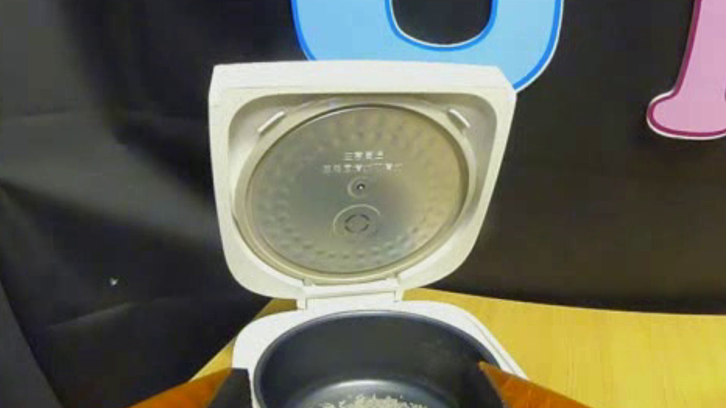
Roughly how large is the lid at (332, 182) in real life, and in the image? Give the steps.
True size ≈ 22.6 cm
Opposite edges: (215, 182), (494, 182)
Apparent size = 494 − 215 = 279 px
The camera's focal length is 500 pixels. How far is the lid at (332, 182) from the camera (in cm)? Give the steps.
Depth = focal length × true size / apparent size = 500 × 22.6 / 279 = 40.5 cm
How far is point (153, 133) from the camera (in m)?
0.640
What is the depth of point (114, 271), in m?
0.696
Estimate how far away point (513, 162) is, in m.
0.514
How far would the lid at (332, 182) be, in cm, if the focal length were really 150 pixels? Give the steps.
Depth = focal length × true size / apparent size = 150 × 22.6 / 279 = 12.2 cm
